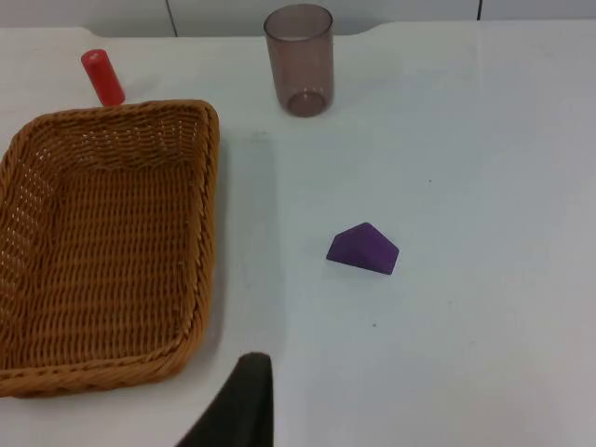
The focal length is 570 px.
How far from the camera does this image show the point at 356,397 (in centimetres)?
40.8

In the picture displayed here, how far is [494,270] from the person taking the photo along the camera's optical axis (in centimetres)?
46.8

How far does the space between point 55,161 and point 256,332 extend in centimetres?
28.1

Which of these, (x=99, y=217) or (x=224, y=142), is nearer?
(x=99, y=217)

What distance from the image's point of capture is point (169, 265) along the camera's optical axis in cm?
49.4

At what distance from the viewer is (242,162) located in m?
0.587

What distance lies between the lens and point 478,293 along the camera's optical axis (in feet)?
1.491

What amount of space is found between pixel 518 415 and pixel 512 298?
0.097 meters

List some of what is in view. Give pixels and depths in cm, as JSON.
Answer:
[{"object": "block", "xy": [362, 248], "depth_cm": 46.1}, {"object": "basket", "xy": [200, 233], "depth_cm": 44.8}]

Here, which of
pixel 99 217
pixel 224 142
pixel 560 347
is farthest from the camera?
pixel 224 142

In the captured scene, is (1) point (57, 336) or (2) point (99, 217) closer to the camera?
(1) point (57, 336)

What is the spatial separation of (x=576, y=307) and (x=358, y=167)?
0.773ft

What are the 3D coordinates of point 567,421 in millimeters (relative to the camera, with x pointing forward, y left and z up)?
(383, -181, -122)

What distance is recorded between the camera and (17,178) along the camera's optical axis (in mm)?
508

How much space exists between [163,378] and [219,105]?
34.8cm

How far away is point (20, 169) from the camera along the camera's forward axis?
1.692 ft

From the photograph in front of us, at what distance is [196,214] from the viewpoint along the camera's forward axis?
0.458m

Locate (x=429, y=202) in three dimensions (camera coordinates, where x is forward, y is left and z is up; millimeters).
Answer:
(525, -123, 34)
